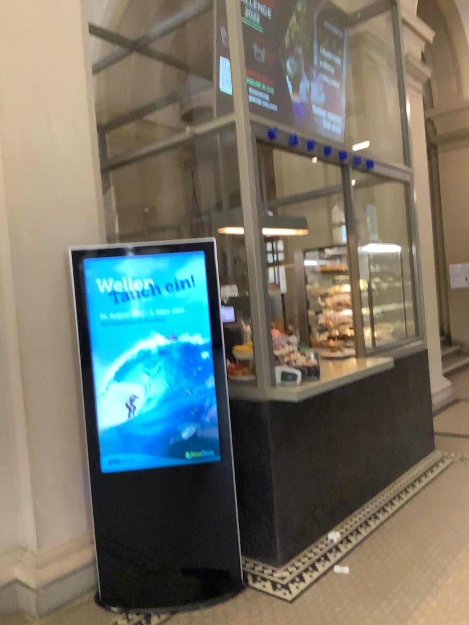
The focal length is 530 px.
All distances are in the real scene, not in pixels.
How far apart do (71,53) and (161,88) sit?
3.00 ft

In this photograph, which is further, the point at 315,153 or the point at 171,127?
the point at 171,127

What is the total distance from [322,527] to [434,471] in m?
1.44

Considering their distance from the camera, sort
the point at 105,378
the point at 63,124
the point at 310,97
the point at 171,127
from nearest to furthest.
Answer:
the point at 105,378 < the point at 63,124 < the point at 171,127 < the point at 310,97

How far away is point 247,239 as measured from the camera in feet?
9.49

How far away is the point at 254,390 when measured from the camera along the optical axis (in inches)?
116

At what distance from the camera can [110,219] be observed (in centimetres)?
319

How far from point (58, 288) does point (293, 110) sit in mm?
2332

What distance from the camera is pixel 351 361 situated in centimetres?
353

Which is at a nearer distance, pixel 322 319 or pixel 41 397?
pixel 41 397

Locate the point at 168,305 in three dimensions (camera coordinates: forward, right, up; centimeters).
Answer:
(274, -35, 3)

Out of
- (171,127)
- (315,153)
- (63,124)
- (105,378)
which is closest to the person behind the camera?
(105,378)

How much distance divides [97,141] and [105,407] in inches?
61.6

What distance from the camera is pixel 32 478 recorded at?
8.84 feet

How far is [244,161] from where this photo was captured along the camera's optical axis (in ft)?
9.42

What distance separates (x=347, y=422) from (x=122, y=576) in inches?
68.3

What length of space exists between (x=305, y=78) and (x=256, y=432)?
9.58 feet

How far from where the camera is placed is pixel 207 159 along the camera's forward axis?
3.85 m

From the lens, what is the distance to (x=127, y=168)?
3.90 metres

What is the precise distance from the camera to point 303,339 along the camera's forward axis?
13.6ft

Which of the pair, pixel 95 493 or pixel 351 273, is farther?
pixel 351 273

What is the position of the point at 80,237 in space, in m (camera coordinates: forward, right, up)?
(2.97, -0.88, 0.42)

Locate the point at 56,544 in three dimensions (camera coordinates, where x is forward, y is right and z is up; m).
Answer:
(2.76, -0.94, -1.23)
